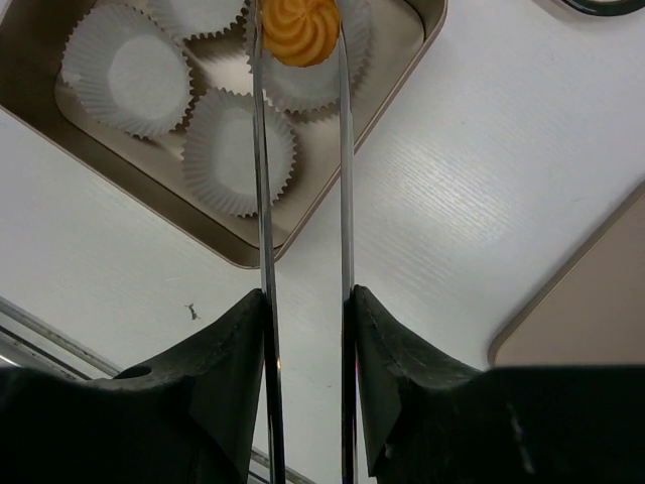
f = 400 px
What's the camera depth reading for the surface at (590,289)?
About 27.8 cm.
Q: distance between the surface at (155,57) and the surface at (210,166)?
About 7.4 cm.
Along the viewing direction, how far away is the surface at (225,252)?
About 22.9 cm.
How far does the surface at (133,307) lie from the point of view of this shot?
About 28.8 cm.
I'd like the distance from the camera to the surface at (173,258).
About 28.0 cm.
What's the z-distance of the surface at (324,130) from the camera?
About 26.0 cm.
